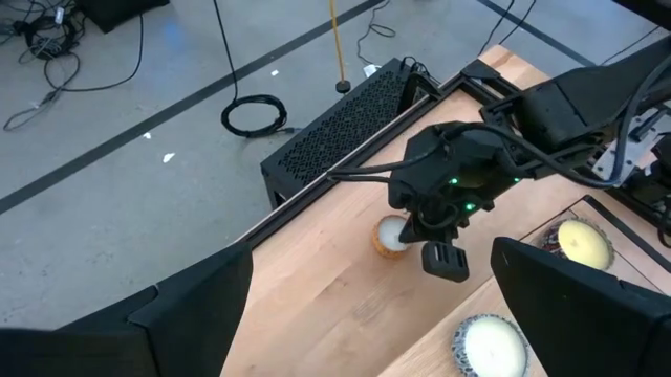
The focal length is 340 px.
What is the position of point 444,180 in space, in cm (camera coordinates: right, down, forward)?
(9.8, -1.0, 31.3)

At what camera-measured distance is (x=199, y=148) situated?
62.90 inches

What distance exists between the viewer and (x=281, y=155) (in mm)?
917

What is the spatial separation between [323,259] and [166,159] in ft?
4.363

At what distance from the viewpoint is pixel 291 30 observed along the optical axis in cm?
206.5

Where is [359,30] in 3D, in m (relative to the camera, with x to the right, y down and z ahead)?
(0.131, -1.002, 2.104)

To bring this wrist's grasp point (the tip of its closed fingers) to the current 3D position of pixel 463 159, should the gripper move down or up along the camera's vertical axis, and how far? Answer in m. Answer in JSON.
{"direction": "up", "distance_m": 0.047}

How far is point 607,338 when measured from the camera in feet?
0.217

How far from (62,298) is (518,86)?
1617 mm

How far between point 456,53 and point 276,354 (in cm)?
206.8

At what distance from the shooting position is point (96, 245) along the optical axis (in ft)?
4.414

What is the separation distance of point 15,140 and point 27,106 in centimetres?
21.5

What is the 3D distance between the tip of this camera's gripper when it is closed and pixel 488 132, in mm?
242

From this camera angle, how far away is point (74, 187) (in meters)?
1.463

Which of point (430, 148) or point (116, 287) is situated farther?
point (116, 287)

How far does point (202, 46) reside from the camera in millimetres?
1940

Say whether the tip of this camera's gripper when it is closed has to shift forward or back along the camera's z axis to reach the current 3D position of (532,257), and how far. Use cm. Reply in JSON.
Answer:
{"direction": "back", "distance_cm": 2.2}

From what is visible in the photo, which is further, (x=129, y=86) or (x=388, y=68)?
(x=129, y=86)

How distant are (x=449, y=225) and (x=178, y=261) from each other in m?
1.219

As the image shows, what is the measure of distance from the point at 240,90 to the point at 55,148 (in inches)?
35.29

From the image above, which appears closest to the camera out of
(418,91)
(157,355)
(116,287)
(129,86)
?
(157,355)

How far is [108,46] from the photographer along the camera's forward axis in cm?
189.2

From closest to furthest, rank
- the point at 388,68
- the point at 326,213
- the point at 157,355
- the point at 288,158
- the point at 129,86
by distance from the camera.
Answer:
the point at 157,355 → the point at 326,213 → the point at 288,158 → the point at 388,68 → the point at 129,86

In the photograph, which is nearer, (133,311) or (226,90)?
(133,311)

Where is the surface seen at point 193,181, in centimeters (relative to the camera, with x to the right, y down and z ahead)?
(-64.5, -4.5, 151.0)

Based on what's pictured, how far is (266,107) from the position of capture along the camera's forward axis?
1726mm

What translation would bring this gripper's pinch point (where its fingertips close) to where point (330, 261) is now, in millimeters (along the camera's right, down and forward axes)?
(-21, 84, 392)
